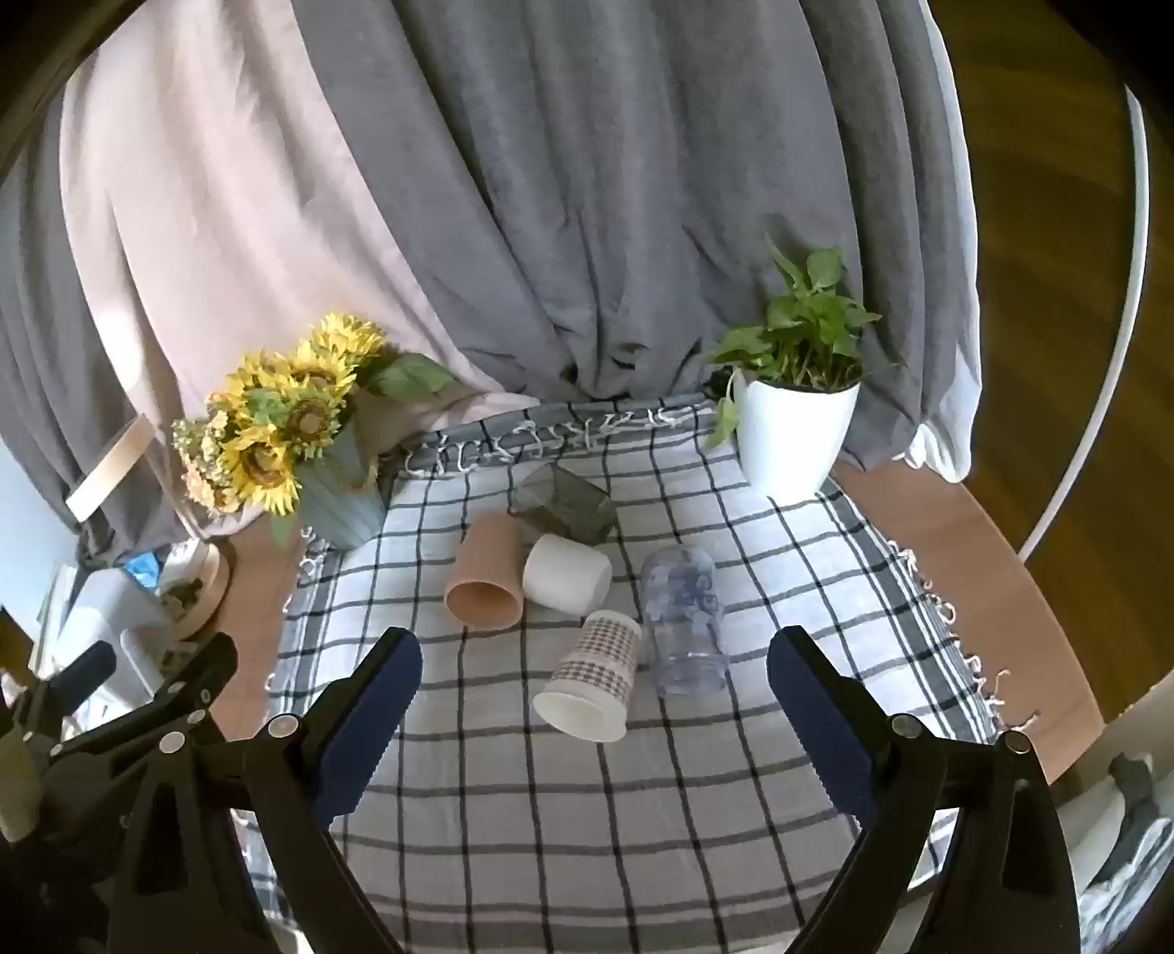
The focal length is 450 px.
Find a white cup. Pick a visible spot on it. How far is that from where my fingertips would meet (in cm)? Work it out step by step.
Where the fingertips would meet: pixel (597, 629), depth ≈ 12.9 cm
White cup: pixel (569, 577), depth ≈ 39.6 cm
Forward = object depth − fingertip depth = 39.6 − 12.9 = 26.7 cm
Right of the fingertips ≈ -2.3 cm
Down from the fingertips ≈ 2.8 cm
Distance = √(forward² + right² + down²) = √(26.7² + (-2.3)² + 2.8²) = 26.9 cm
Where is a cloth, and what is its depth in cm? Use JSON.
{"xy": [698, 833], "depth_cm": 26.6}
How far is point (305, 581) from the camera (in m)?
0.504
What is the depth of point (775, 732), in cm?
31.5
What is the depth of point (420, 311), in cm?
53.9
